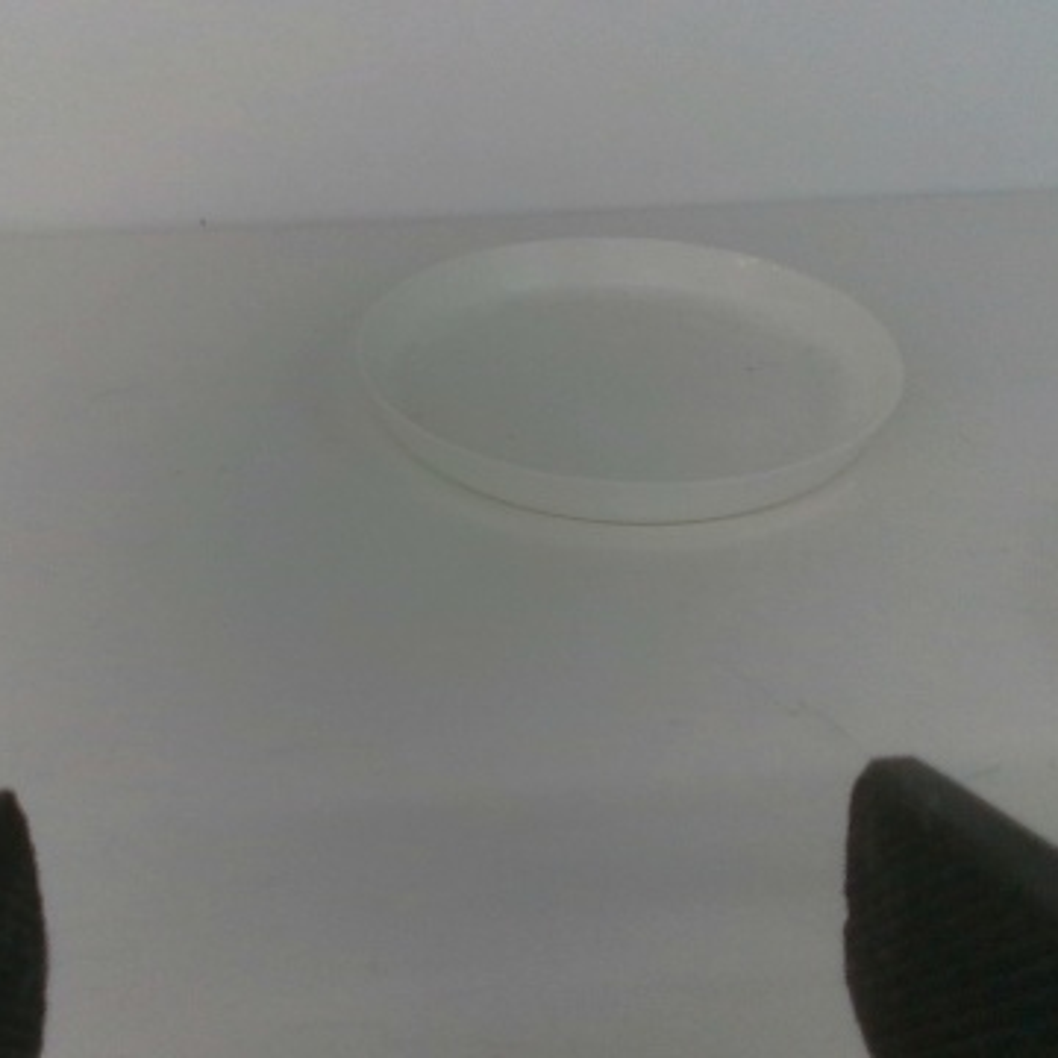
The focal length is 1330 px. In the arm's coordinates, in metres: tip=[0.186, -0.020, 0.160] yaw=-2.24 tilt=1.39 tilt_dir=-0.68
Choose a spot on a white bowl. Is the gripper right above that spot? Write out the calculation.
White bowl: at (630, 374)
Spot straight below the gripper: below the image
Offset right in the image ≈ 0.080 m
Offset up in the image ≈ 0.352 m
Image right, in the arm's axes = (cos(yaw), sin(yaw)) = (cos(-2.24), sin(-2.24)) = (-0.620, -0.784)
Image up, in the arm's axes = (-sin(yaw), cos(yaw)) = (0.784, -0.620)
Move = offset right × image right + offset up × image up = 0.080 × (-0.620, -0.784) + 0.352 × (0.784, -0.620) = (0.226, -0.281) m
New position = tip + move = (0.186, -0.020) + (0.226, -0.281) = (0.412, -0.301) m
Distance to move = √(0.226² + (-0.281)²) = 0.361 m
Lined up (within 0.02 m)? 0.361 ≥ 0.02, so no
